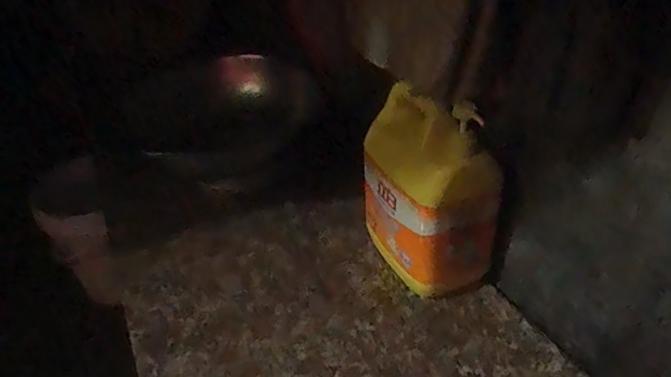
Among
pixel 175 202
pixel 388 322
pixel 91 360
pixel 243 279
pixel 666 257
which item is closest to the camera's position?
pixel 666 257

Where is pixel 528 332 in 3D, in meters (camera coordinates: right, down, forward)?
(0.264, 0.198, 0.712)

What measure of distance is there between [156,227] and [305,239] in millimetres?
423

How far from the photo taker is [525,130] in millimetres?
683

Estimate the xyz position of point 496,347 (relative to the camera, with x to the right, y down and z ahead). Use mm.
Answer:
(215, 212, 694)

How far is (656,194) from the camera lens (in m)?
0.550

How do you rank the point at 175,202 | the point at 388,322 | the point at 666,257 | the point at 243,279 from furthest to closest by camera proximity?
the point at 175,202 → the point at 243,279 → the point at 388,322 → the point at 666,257

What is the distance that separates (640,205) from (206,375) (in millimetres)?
570

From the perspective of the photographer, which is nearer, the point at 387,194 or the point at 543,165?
the point at 543,165

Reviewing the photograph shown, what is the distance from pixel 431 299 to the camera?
0.767 metres

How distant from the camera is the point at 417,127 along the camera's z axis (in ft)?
2.382

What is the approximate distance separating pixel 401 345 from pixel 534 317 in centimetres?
19.0

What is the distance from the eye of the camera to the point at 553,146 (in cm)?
65.7

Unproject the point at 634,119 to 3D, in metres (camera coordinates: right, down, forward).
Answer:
(0.327, -0.075, 0.567)

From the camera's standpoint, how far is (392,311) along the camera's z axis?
2.492 feet

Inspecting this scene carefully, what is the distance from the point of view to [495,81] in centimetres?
68.3

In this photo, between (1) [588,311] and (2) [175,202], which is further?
(2) [175,202]

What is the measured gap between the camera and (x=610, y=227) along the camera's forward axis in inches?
23.98

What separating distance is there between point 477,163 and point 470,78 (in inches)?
4.84

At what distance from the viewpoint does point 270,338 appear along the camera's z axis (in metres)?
0.733

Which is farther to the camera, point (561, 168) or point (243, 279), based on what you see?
point (243, 279)

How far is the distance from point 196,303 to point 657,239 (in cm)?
62.5

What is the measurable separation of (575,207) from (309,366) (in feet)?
1.307
